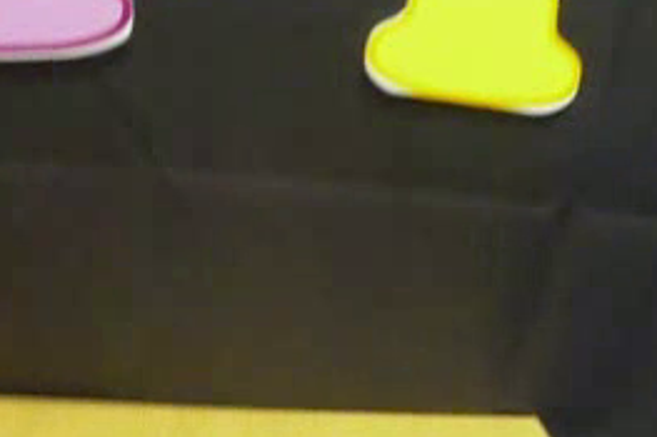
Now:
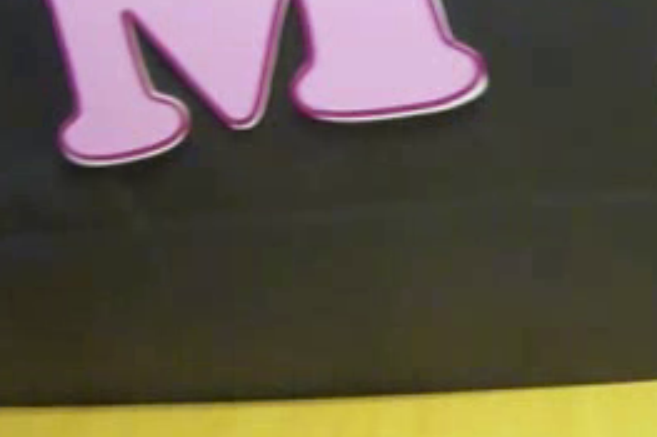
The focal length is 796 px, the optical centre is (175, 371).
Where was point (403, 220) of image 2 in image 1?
[6, 185]
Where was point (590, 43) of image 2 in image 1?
[275, 2]
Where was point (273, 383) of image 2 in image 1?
out of view
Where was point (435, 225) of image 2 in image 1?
[44, 194]
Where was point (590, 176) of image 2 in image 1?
[243, 152]
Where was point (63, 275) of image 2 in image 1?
out of view
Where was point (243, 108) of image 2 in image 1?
out of view
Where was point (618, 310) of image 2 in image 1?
[260, 319]
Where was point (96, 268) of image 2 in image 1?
out of view
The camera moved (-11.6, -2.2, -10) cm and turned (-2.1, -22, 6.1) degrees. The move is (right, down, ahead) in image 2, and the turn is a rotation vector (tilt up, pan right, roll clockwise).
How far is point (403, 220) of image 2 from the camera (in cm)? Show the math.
Same point in image 1: (6, 185)
Lens distortion: too large to triangulate
Depth by eye ≈ 63.0 cm
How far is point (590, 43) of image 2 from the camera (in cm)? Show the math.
Same point in image 1: (275, 2)
Lens distortion: too large to triangulate
Depth by eye ≈ 49.0 cm
